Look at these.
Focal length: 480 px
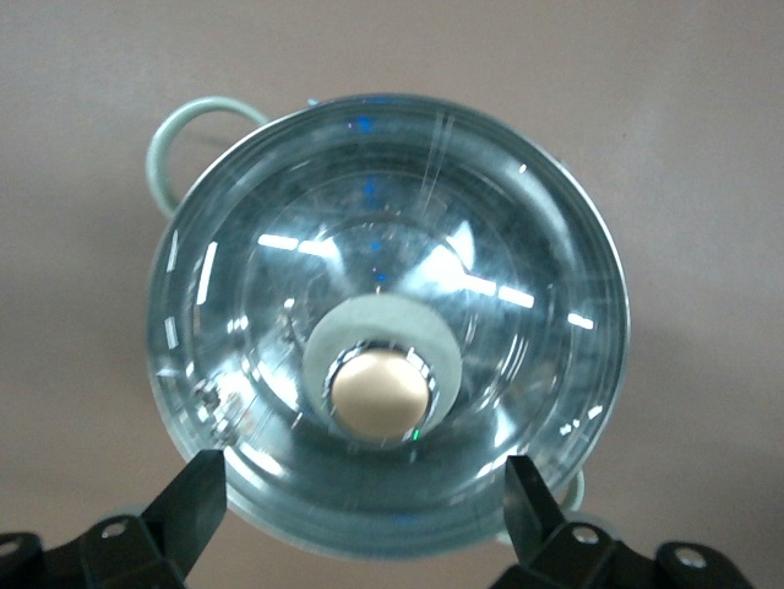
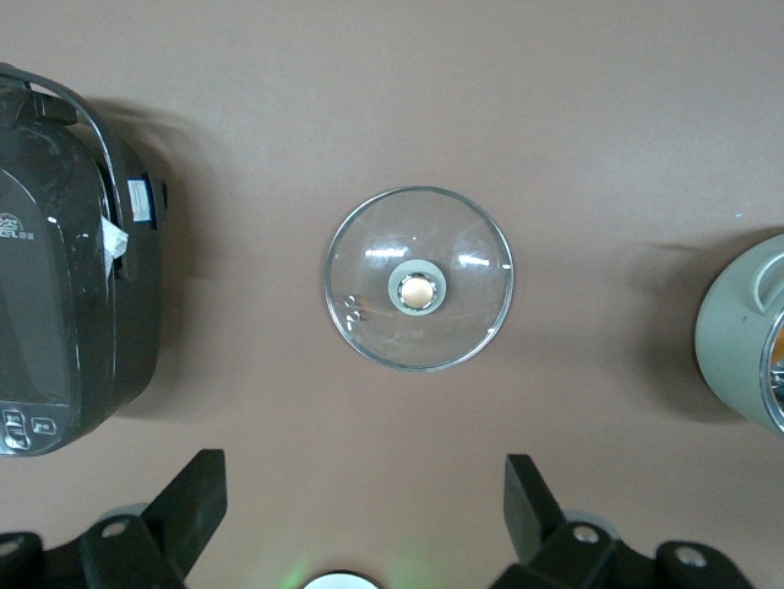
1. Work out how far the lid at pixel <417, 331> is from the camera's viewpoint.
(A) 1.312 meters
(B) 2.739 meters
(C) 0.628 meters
C
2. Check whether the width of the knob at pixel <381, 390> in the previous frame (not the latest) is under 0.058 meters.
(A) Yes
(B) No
A
